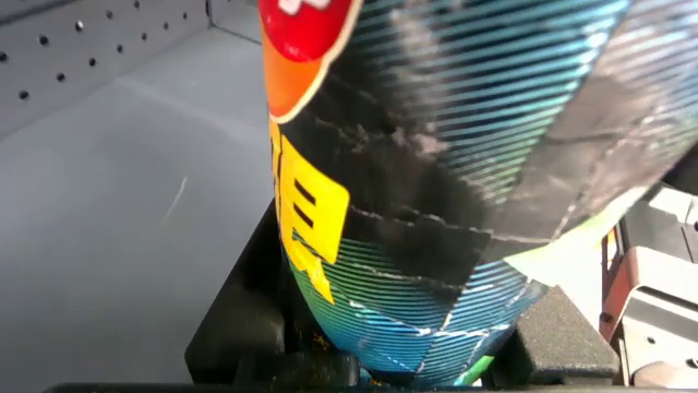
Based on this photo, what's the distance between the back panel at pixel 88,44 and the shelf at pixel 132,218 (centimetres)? 12.1 cm
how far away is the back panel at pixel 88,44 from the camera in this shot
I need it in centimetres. The camera is 21.4 cm from the back panel at pixel 88,44.
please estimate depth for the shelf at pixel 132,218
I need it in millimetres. Roughly 177 mm.
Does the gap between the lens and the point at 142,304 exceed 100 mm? Yep
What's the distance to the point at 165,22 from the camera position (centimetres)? Around 26.8 cm.
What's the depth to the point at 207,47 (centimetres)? The depth is 29.3 cm.
